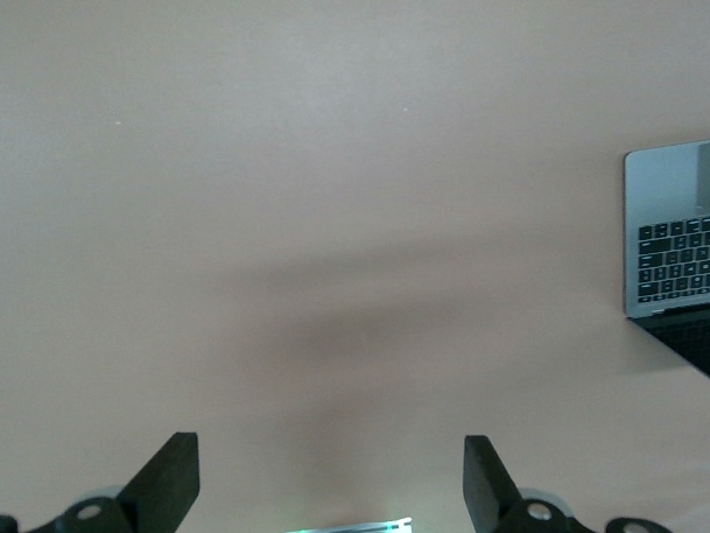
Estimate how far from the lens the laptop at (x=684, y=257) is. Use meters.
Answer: Approximately 0.551 meters.
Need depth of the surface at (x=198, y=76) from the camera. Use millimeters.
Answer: The depth is 500 millimeters.
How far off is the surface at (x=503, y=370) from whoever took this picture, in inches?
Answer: 23.2 inches, roughly.
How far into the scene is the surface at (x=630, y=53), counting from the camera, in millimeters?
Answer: The depth is 498 millimeters.
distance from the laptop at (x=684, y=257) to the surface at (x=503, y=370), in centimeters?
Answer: Around 26.4 centimeters, point to point.
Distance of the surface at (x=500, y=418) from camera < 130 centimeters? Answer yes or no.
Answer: Yes
